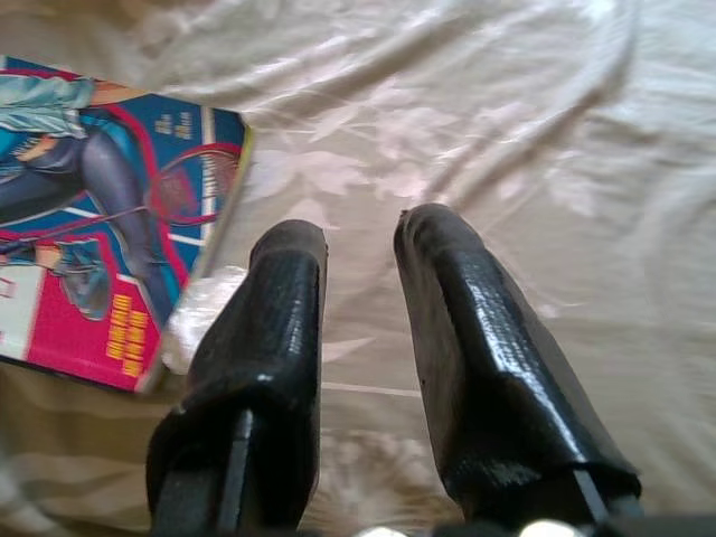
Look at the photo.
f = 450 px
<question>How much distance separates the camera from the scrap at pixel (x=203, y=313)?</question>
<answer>21.6 centimeters</answer>
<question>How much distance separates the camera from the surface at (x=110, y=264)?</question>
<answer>21.6 centimeters</answer>
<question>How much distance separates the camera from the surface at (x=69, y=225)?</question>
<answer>22.1 centimeters</answer>
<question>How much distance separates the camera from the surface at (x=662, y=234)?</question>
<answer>29.7 centimeters</answer>
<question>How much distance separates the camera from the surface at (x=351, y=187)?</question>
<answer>27.5 centimeters</answer>
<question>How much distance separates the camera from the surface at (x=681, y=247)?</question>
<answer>29.4 centimeters</answer>
